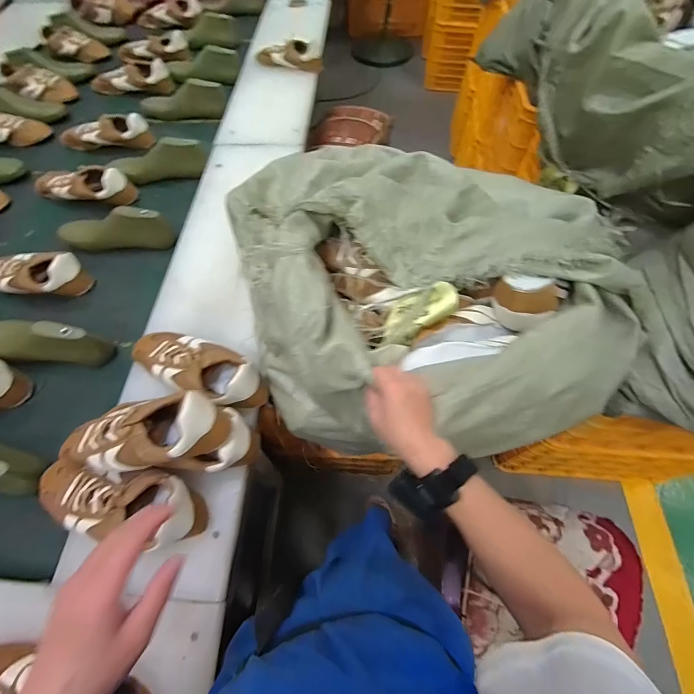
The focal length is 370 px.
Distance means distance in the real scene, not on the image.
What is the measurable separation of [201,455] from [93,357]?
1.125 feet

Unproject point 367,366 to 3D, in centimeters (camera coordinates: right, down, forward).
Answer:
(2.4, 2.3, 45.3)

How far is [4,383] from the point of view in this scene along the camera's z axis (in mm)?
629

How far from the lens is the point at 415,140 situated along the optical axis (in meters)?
2.293

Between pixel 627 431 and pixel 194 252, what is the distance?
112.9 centimetres

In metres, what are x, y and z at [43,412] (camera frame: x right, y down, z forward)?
(-0.570, 0.123, 0.661)

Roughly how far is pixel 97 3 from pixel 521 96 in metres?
1.685

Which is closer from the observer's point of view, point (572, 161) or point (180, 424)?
point (180, 424)

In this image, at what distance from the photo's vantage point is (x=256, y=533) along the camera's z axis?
1.011 metres

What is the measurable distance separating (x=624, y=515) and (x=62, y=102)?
235.0 centimetres

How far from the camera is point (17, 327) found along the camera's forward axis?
64.8cm

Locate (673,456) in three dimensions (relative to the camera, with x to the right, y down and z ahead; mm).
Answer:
(906, 303, 1076)

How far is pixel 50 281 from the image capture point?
2.394 feet

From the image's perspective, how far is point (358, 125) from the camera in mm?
1267

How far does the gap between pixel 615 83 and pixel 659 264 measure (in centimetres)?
32.7

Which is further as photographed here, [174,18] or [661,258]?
[174,18]

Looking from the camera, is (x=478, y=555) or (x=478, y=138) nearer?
(x=478, y=555)

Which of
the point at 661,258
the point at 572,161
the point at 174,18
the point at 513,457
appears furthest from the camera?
the point at 174,18

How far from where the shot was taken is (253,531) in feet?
3.274

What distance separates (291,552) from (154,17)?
6.802ft

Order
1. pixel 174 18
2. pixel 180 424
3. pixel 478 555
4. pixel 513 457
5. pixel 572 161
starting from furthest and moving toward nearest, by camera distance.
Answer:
pixel 174 18
pixel 513 457
pixel 572 161
pixel 180 424
pixel 478 555

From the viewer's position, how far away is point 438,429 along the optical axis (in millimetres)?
459

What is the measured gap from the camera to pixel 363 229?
1.978 feet
